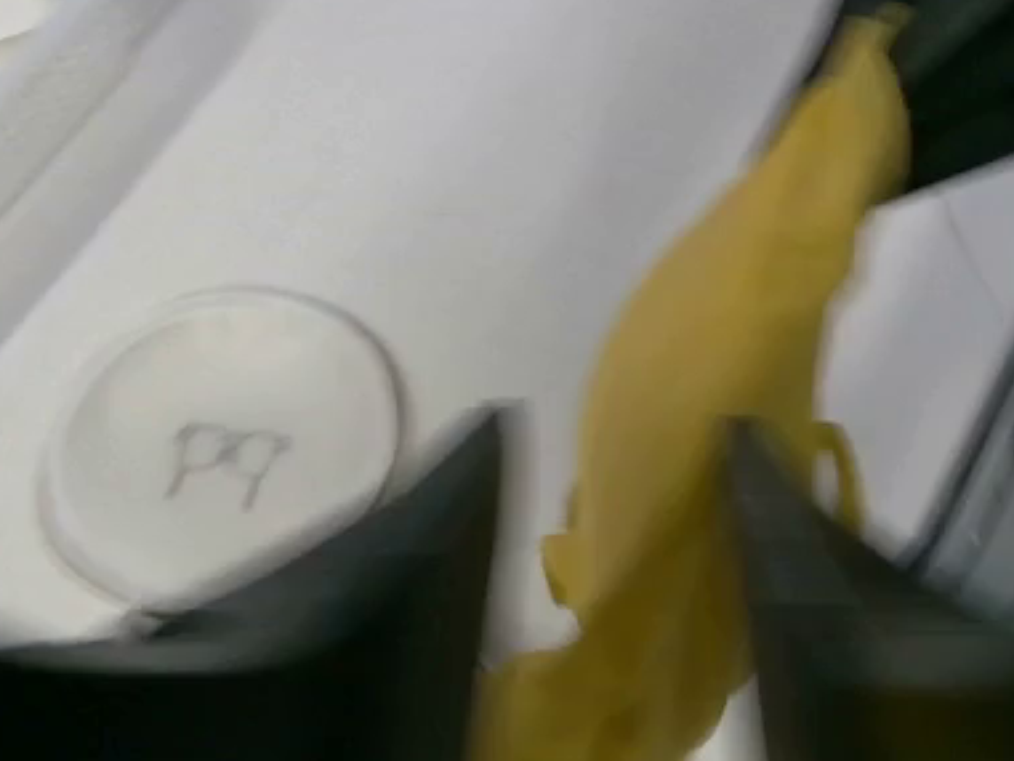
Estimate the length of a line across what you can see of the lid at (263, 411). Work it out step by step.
Real span ≈ 17.1 cm
Edge pixels: (45, 516), (384, 354)
Span in the image = √((384 - 45)² + (516 - 354)²) = 376 px
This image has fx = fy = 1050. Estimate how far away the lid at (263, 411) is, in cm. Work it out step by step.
Depth = focal length · real span / span in the image = 1050 · 17.1 / 376 = 47.8 cm
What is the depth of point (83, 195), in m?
0.535
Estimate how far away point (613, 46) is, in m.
0.593
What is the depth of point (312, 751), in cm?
8.7
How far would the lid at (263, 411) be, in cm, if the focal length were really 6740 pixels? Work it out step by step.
Depth = focal length · real span / span in the image = 6740 · 17.1 / 376 = 306.5 cm
